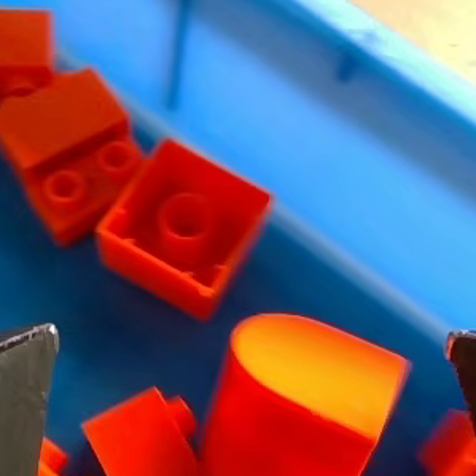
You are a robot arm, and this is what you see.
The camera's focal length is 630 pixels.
Can the hand, opened 2 centimetres, get around the orange toy brick at <183, 223>?
Options: No | Yes

No

Find the distance between the orange toy brick at <183, 223> and the camera.
Options: 15.9 centimetres | 3.6 centimetres | 1.7 centimetres | 7.6 centimetres

15.9 centimetres

